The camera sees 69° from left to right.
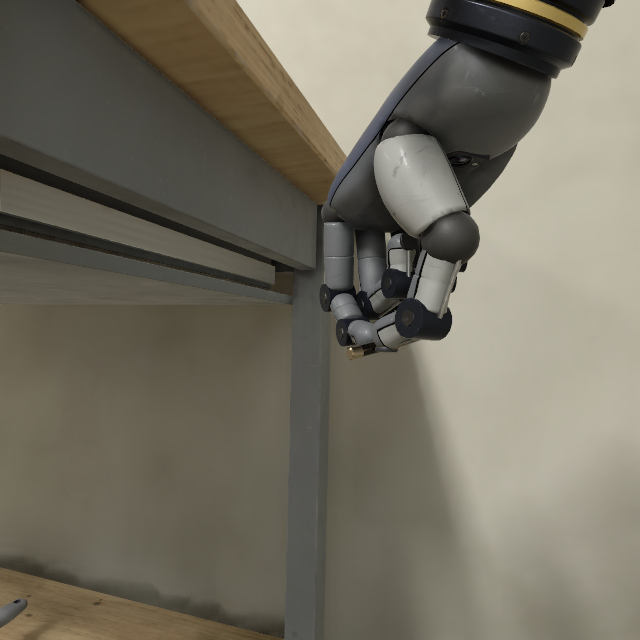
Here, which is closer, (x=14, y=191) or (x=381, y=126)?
(x=381, y=126)

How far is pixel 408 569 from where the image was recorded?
2.212 feet

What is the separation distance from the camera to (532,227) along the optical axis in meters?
0.638

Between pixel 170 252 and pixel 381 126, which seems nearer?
pixel 381 126

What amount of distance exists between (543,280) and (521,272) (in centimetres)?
3.0

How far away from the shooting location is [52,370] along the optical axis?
90.6 centimetres

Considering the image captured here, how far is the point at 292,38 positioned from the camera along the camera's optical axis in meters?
0.766

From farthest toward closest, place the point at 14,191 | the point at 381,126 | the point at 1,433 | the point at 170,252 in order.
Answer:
the point at 1,433 > the point at 170,252 > the point at 14,191 > the point at 381,126

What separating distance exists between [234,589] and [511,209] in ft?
2.418

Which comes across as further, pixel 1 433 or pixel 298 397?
pixel 1 433

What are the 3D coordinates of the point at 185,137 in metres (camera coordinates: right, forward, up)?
(-0.100, 0.342, 0.135)

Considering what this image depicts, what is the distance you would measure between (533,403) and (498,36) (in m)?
0.566

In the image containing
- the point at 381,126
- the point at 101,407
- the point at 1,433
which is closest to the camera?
the point at 381,126

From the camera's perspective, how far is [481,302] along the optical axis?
25.82 inches

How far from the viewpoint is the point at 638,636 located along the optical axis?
0.581m

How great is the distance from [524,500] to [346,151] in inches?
22.57

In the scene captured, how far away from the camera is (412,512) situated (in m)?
0.676

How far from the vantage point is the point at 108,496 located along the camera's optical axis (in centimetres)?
85.1

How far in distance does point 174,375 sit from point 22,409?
1.208ft

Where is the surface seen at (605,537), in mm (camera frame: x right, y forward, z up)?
(369, 597, -281)

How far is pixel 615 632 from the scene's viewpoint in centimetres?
58.9

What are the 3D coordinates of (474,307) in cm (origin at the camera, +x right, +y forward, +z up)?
(22.1, 65.9, 1.8)

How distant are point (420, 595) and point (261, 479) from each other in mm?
291
